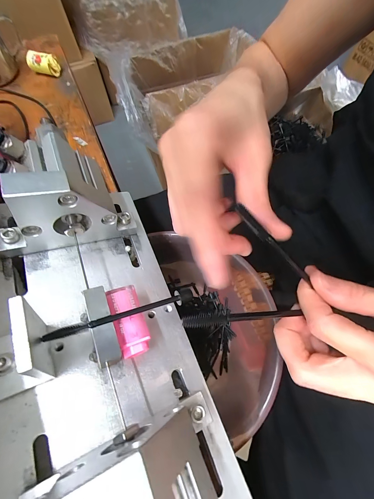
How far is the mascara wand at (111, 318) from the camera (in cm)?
15.9
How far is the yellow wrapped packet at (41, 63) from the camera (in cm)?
34.0
